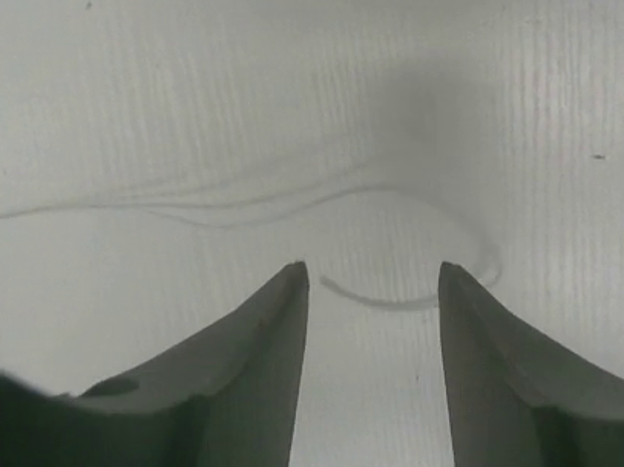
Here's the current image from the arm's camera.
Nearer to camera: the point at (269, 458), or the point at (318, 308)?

point at (269, 458)

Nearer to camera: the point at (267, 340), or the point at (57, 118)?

point at (267, 340)

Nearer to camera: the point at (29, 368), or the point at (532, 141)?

point at (532, 141)

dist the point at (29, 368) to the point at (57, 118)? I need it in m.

0.130

